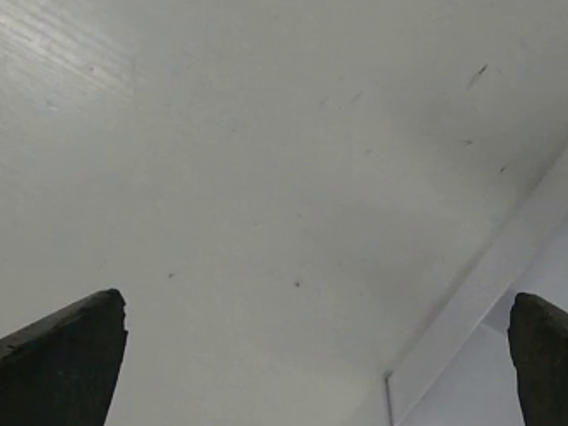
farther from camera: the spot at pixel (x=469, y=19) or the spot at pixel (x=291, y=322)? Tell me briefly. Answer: Farther: the spot at pixel (x=291, y=322)
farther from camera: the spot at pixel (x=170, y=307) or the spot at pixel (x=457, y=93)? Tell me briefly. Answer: Farther: the spot at pixel (x=170, y=307)
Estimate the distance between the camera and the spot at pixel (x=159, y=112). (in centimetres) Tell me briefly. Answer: About 28.7 cm from the camera.
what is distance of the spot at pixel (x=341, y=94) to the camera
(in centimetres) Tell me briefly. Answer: Somewhere near 27.8 cm.
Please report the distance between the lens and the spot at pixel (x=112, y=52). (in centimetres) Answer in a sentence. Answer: I'd estimate 28.0 cm.
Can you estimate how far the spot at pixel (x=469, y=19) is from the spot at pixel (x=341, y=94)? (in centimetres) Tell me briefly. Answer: Approximately 5.9 cm.
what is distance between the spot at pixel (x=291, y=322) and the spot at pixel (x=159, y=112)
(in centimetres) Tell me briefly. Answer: Around 11.3 cm.
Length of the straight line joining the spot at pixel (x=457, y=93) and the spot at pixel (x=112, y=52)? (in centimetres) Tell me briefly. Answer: Estimated: 14.2 cm.
